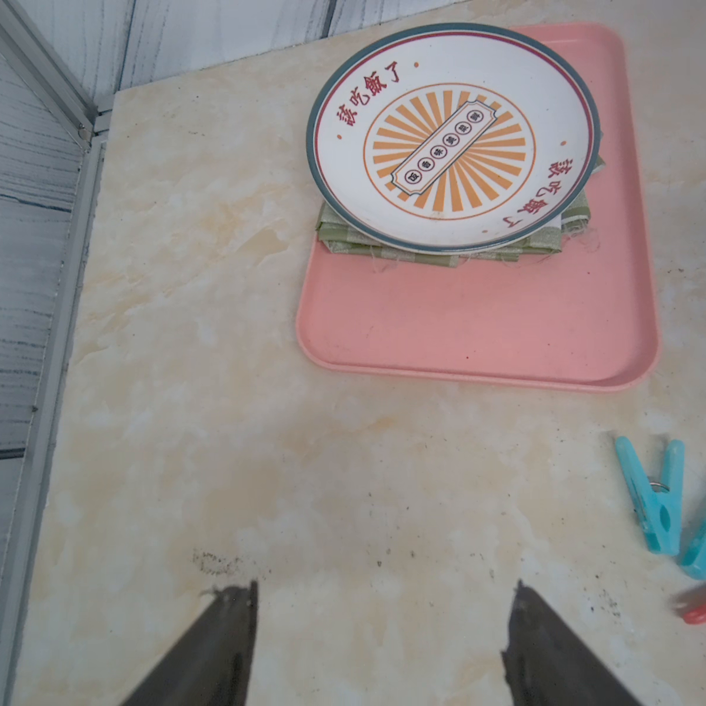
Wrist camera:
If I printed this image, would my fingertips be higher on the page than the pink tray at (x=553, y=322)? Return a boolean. False.
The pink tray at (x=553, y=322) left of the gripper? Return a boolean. false
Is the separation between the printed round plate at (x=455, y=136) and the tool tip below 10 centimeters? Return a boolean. false
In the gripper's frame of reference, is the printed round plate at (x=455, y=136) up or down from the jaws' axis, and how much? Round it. It's 0.10 meters up in the gripper's frame.
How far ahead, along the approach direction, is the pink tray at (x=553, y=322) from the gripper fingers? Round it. Looks like 0.17 meters.
